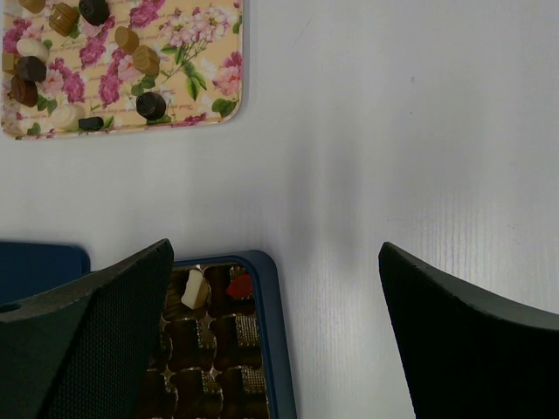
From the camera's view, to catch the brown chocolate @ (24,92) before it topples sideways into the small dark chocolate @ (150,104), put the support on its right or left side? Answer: right
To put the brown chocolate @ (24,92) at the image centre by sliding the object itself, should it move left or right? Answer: right
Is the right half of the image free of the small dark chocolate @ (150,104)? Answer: yes
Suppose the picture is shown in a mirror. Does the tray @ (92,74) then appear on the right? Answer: yes
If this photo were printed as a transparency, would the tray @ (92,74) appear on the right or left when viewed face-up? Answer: left
